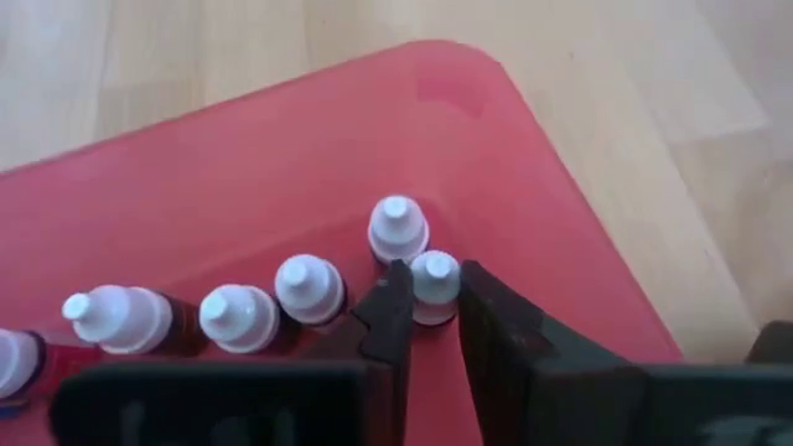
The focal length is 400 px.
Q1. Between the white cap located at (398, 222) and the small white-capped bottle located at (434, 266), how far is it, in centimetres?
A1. 1.5

